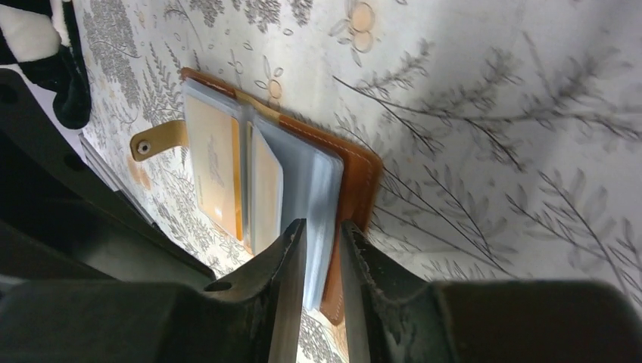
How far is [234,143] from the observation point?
7.09 inches

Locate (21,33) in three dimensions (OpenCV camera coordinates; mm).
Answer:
(-330, -165, 354)

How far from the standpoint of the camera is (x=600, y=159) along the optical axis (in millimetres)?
81

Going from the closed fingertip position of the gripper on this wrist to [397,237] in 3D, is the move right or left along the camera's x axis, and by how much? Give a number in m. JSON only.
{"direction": "right", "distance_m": 0.031}

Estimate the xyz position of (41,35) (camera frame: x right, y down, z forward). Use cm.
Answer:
(-32.2, -17.1, 36.9)

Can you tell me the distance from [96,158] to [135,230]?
520 millimetres

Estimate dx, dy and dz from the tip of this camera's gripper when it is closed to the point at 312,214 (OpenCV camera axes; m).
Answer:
(-0.005, -0.004, 0.007)

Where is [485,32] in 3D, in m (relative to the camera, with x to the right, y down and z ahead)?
(0.045, -0.042, 0.090)

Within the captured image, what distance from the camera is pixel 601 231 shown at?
86 millimetres

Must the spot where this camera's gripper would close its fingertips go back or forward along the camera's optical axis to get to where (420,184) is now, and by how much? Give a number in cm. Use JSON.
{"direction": "back", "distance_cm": 2.9}

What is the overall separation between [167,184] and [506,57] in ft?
1.04

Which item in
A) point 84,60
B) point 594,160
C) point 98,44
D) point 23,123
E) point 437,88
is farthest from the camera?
point 84,60

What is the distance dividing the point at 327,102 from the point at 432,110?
48 millimetres

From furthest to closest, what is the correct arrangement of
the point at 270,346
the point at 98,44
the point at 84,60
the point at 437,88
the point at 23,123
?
the point at 84,60 → the point at 98,44 → the point at 23,123 → the point at 437,88 → the point at 270,346

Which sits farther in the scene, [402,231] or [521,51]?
[402,231]

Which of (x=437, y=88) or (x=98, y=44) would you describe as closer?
(x=437, y=88)

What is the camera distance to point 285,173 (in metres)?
0.16

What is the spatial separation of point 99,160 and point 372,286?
2.021ft

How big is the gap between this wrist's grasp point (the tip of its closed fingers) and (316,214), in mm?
7

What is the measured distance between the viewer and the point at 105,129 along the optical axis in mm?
441

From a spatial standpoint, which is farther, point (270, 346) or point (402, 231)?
point (402, 231)

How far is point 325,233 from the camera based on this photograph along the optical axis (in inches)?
6.16

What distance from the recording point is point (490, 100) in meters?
0.10

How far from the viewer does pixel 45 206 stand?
13.4 centimetres

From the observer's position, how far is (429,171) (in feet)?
0.38

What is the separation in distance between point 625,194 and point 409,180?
6.1 cm
